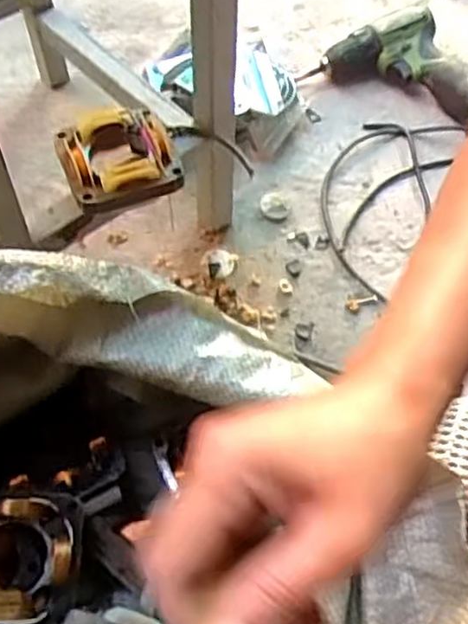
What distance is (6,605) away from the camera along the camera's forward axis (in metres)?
0.416

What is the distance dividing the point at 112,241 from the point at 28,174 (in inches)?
4.82

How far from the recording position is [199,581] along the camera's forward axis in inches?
9.00

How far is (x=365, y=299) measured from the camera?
63.3cm

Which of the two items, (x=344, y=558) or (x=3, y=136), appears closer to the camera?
(x=344, y=558)

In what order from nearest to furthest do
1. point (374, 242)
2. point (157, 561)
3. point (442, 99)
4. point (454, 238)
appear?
point (157, 561) → point (454, 238) → point (374, 242) → point (442, 99)

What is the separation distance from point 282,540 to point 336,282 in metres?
0.430

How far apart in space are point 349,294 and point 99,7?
19.20 inches

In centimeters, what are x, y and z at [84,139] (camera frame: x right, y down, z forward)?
(-11.2, -13.0, 51.5)

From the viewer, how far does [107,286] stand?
43.0 cm

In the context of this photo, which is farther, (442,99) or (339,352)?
(442,99)

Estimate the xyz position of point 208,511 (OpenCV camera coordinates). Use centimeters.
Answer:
(-0.9, 6.7, 23.4)

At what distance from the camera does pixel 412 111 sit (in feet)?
2.509

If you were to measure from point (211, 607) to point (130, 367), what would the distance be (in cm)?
22.5

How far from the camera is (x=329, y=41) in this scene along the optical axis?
830mm

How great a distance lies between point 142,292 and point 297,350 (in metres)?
0.208

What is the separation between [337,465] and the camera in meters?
0.243

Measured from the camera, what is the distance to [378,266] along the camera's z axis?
25.88 inches

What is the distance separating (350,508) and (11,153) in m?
0.590

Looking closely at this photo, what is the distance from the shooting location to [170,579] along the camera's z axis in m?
0.228

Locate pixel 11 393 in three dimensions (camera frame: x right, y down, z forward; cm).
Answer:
(-14.4, 5.3, 45.0)

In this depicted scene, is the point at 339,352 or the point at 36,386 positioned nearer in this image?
the point at 36,386

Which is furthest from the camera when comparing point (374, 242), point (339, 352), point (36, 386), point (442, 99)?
point (442, 99)
